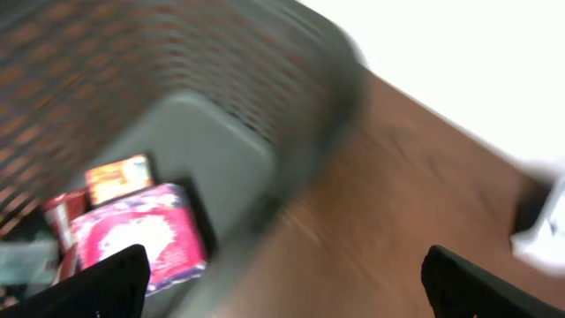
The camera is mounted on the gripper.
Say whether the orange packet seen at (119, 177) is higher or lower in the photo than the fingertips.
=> Higher.
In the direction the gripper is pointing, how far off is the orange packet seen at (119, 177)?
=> ~27.0 centimetres.
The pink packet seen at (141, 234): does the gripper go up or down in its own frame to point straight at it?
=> Down.
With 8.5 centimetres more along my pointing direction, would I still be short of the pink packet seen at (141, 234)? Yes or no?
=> Yes.
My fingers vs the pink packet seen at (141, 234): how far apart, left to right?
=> 17.4 centimetres to the left.
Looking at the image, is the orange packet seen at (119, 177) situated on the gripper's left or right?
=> Left.
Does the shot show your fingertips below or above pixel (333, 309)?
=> Above.
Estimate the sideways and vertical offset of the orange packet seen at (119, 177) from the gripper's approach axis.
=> 22.8 centimetres to the left, then 12.4 centimetres down.
